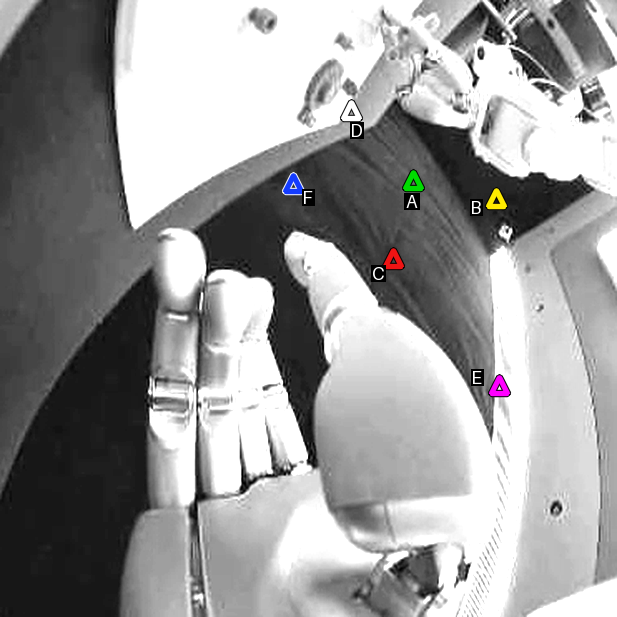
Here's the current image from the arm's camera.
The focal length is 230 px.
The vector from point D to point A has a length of 1562 mm.
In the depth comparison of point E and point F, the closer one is point F.
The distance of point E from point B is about 2071 mm.
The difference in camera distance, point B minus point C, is 1034 mm.
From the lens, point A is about 1664 mm away.
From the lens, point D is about 412 mm away.
